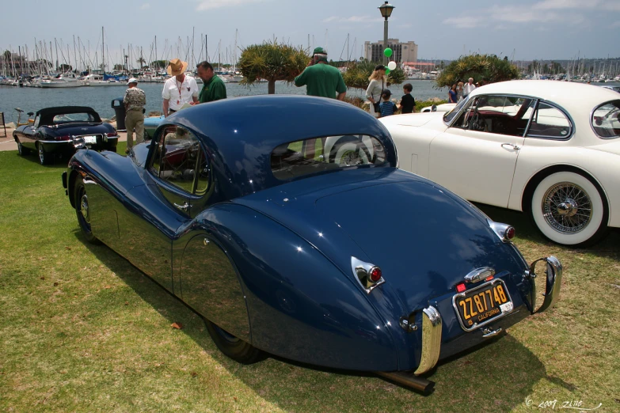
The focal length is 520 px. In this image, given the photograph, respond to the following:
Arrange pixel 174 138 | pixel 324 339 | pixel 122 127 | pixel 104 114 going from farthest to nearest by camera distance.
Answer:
1. pixel 104 114
2. pixel 122 127
3. pixel 174 138
4. pixel 324 339

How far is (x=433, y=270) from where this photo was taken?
2648 millimetres

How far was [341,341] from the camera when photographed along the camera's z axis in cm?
247

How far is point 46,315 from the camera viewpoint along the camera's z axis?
3.76m

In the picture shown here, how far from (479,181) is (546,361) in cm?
269

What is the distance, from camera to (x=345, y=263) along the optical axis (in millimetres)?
2551

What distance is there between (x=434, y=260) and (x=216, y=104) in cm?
196

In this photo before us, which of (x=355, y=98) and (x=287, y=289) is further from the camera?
(x=355, y=98)

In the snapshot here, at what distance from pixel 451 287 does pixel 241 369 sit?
4.41 ft

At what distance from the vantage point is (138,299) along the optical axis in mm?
4047

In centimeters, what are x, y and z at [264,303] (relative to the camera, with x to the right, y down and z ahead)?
(-24, 50, 267)

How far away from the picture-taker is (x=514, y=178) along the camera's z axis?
5.24m

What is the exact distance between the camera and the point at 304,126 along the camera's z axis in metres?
3.51

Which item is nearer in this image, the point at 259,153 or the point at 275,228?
the point at 275,228

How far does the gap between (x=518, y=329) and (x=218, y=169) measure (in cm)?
226

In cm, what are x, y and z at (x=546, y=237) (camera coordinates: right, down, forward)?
(234, 31, 512)

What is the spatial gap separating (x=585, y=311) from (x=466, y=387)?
1.43 m

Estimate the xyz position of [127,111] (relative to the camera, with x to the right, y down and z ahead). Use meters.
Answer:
(-3.53, -1.82, 10.01)

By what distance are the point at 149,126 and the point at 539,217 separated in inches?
344

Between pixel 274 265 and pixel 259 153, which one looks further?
pixel 259 153

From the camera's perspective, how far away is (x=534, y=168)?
5094 mm

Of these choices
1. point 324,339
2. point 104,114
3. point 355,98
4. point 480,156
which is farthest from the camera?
point 104,114

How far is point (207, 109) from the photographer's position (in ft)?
11.9
